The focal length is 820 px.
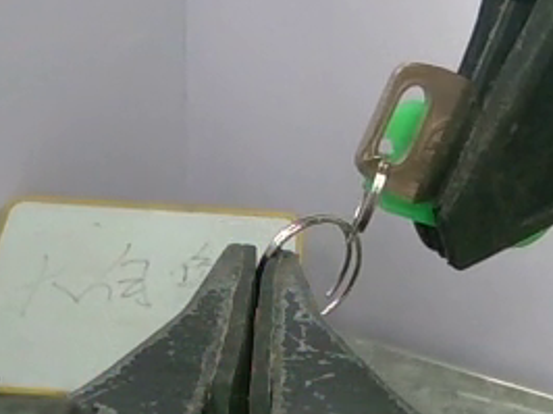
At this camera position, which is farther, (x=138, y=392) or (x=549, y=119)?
(x=549, y=119)

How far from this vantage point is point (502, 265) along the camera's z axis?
816 mm

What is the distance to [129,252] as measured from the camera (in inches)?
31.17

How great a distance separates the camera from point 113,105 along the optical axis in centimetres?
88.9

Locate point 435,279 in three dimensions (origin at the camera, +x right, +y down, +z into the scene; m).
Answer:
(0.168, 0.076, 0.860)

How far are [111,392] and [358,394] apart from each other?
2.6 cm

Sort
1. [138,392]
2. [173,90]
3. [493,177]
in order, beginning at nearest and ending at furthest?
1. [138,392]
2. [493,177]
3. [173,90]

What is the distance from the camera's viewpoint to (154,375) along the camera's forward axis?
3.58 inches

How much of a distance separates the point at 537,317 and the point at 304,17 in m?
0.39

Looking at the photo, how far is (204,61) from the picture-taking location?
0.95 meters

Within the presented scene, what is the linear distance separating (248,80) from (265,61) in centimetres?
3.2

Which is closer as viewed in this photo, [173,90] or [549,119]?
[549,119]

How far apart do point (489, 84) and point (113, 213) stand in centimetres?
70.4

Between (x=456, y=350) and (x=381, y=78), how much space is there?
0.30 metres

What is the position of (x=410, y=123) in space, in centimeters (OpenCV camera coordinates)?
(2.4, -1.5, 14.6)

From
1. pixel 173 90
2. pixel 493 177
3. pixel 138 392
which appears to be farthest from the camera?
pixel 173 90

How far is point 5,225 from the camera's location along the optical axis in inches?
31.70

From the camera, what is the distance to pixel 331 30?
2.787 ft

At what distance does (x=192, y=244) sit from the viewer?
80.0cm

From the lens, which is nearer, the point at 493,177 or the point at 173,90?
the point at 493,177

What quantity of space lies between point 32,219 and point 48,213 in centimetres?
1.7

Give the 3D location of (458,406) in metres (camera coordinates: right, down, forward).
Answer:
(0.165, 0.181, 0.742)

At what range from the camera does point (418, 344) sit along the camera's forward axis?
0.89 meters
